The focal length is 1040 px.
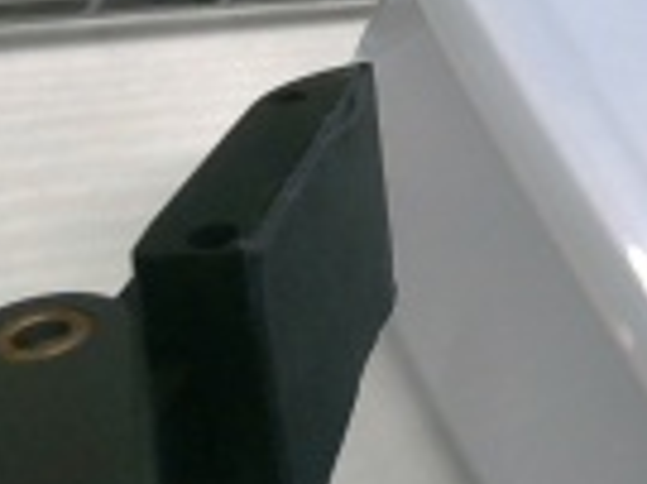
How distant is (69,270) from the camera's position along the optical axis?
39.9 centimetres

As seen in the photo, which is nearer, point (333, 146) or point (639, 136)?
point (333, 146)

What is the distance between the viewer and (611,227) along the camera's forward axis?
271 mm

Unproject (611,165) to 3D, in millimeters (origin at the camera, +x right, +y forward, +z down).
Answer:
(78, 278, -21)

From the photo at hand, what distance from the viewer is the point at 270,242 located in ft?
0.279

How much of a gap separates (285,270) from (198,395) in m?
0.012

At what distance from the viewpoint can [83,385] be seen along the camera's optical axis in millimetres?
74

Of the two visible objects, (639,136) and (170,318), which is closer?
(170,318)

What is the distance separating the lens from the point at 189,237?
8.6 centimetres

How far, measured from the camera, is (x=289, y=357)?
89mm

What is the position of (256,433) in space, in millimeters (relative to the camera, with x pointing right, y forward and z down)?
(-5, 87, 15)

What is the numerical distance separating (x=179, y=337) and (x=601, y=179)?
0.687ft

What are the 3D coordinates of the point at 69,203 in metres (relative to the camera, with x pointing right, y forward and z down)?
(-0.088, 0.413, -0.015)

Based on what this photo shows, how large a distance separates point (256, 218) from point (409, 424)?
31.7 cm

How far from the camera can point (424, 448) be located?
390 mm

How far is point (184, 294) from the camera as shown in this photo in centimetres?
8.4

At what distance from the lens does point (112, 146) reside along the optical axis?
1.423 feet

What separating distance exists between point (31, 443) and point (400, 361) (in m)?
0.340
